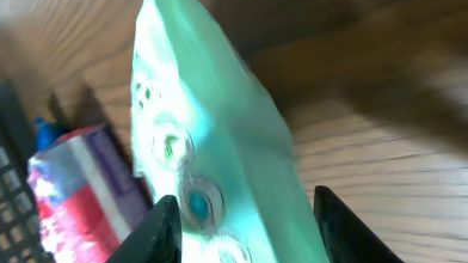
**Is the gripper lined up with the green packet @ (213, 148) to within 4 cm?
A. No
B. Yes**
B. Yes

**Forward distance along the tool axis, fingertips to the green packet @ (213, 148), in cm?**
0.6 cm

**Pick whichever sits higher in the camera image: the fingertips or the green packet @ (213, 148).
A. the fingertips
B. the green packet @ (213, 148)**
B. the green packet @ (213, 148)

